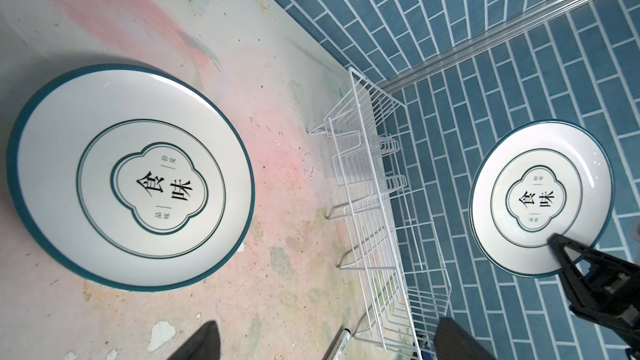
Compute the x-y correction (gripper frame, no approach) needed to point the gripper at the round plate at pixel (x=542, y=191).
Go 10.4 in to the right and 2.1 in down.
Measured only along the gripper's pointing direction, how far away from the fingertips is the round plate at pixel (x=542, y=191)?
Roughly 8.0 in ahead of the tips.
